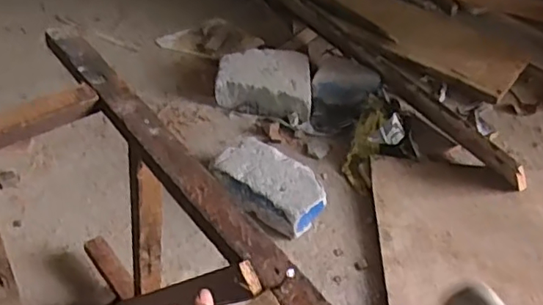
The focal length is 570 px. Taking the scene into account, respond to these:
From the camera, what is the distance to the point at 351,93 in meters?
1.231

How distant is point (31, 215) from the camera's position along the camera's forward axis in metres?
0.976

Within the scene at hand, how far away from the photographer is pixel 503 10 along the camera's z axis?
1.413 metres

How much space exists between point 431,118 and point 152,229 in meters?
0.667

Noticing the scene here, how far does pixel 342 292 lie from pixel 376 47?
0.642 m

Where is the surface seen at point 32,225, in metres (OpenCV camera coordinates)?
(-0.400, 0.122, 0.959)

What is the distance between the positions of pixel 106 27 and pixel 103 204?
582 mm

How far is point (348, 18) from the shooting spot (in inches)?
53.54

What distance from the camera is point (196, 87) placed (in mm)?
1243

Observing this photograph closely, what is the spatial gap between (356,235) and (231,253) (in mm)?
540

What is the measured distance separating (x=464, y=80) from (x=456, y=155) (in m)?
0.226

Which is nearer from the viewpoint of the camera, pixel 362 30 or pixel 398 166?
pixel 398 166

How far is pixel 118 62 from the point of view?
128.4cm

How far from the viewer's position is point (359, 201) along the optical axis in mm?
1030

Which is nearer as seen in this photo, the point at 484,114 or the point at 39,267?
the point at 39,267

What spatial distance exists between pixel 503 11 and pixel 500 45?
10.0 centimetres

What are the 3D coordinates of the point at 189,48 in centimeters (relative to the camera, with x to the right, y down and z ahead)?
(-19.5, -24.9, 136.5)

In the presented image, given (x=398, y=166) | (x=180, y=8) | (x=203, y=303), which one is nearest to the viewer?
(x=203, y=303)

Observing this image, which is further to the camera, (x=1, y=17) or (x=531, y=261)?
(x=1, y=17)

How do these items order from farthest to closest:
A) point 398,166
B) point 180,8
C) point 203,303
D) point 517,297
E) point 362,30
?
point 180,8
point 362,30
point 398,166
point 517,297
point 203,303

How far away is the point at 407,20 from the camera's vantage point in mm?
1456

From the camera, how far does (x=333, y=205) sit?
102.2cm

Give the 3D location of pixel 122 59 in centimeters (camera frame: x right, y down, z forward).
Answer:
(-33.6, -21.0, 129.3)
